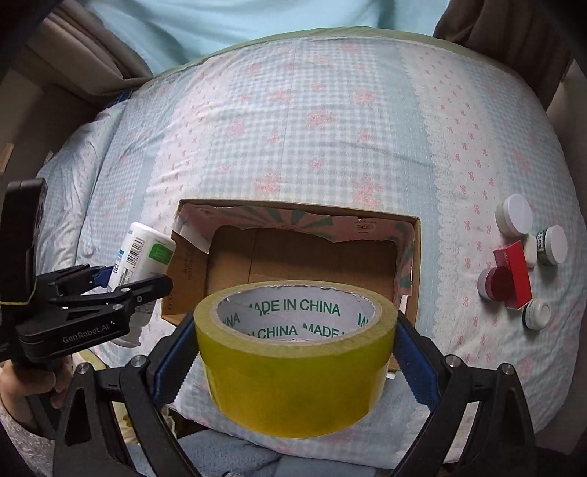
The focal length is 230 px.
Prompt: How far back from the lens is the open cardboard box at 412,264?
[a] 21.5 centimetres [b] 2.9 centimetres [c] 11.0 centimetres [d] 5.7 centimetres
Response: a

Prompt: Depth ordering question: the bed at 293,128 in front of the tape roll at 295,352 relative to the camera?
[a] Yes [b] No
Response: b

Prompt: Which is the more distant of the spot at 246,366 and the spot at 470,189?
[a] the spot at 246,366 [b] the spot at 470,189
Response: b

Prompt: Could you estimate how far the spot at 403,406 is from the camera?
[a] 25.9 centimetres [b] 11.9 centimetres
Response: a

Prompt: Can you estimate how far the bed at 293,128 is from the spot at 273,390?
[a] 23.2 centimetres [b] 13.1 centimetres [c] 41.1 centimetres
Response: c

